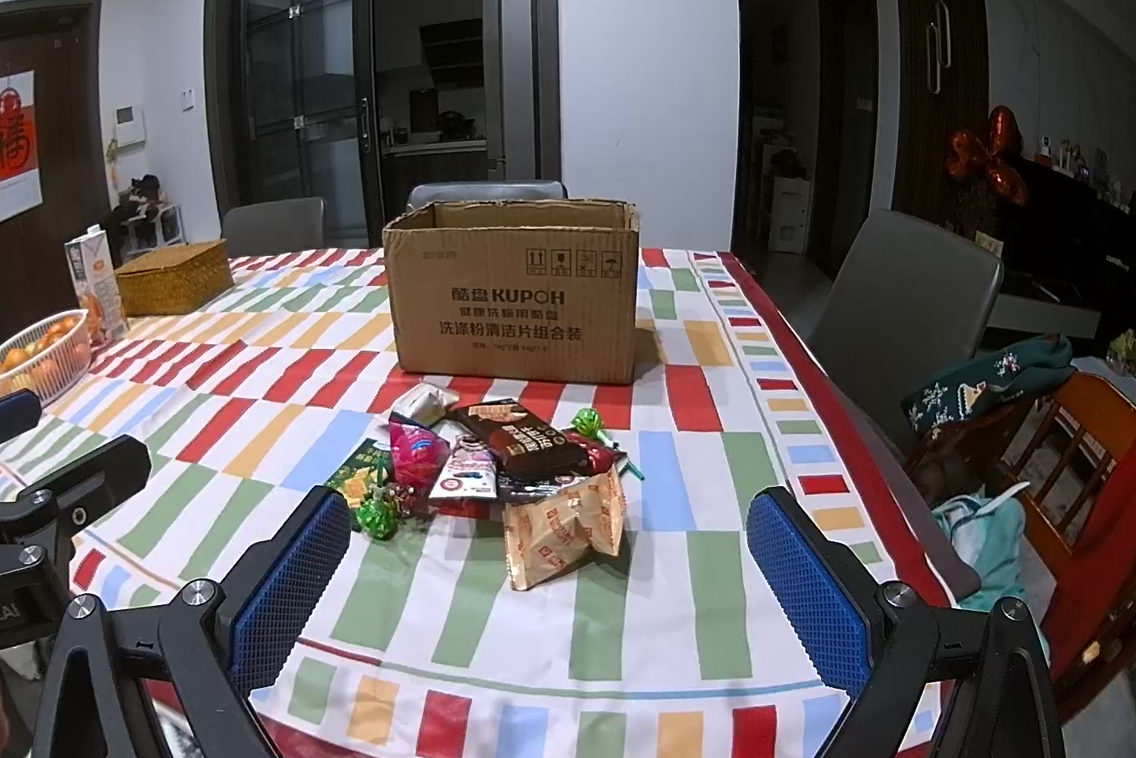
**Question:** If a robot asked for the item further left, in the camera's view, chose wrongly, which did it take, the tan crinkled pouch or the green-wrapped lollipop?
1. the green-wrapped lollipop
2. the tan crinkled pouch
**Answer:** 2. the tan crinkled pouch

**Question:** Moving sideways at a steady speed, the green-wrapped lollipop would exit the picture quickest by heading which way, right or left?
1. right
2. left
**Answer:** 2. left

